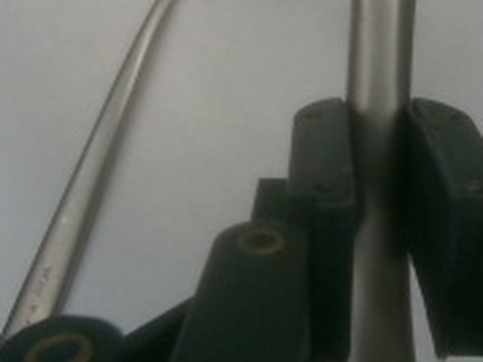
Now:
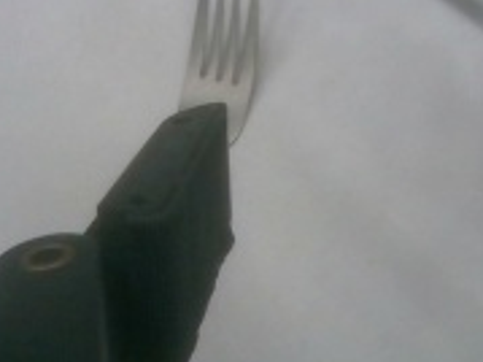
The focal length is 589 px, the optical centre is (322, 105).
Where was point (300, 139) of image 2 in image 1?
out of view
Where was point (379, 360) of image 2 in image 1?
hidden
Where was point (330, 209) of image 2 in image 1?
[309, 49]
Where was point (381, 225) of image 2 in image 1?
hidden
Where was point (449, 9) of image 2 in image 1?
out of view
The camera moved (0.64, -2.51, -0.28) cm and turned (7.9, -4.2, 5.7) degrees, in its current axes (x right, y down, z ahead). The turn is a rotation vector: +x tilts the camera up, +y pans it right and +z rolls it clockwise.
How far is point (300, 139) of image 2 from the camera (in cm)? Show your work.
Same point in image 1: out of view, so can't triangulate
Estimated depth ≈ 19.2 cm
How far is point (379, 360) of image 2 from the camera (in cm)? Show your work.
Same point in image 1: hidden, so can't triangulate
Estimated depth ≈ 17.1 cm
